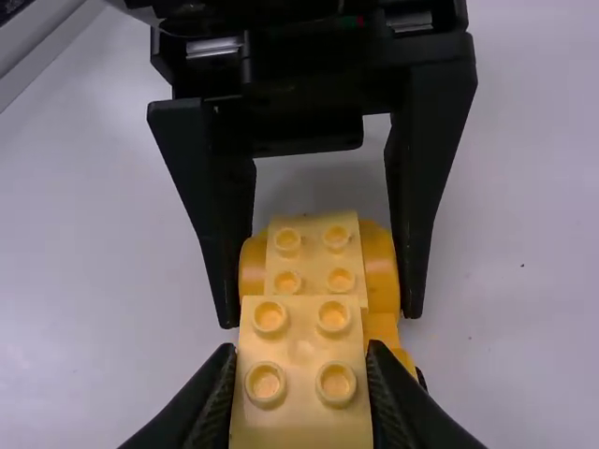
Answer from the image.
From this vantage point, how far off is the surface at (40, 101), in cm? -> ~28.6 centimeters
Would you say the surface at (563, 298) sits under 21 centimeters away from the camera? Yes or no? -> yes
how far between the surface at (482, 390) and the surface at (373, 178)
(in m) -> ~0.107 meters
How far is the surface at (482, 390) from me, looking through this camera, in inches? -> ~4.9 inches
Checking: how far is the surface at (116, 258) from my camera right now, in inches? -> ~7.1 inches
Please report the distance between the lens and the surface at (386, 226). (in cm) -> ~16.9 centimeters
